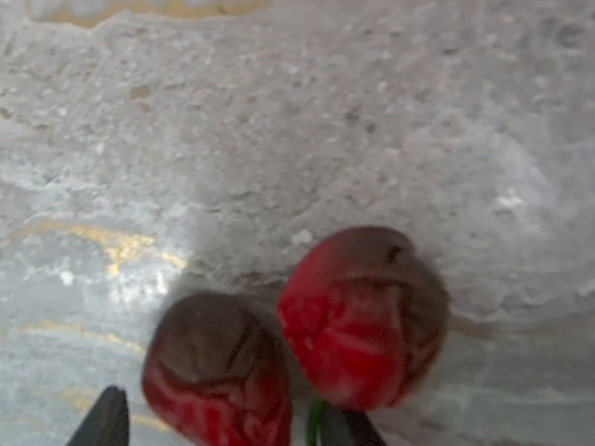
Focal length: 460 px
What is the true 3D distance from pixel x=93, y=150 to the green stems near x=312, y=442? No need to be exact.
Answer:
0.07 m
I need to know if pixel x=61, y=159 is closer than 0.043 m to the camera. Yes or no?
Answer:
no
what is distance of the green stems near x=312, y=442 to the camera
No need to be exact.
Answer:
0.11 m
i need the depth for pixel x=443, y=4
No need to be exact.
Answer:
0.08 m
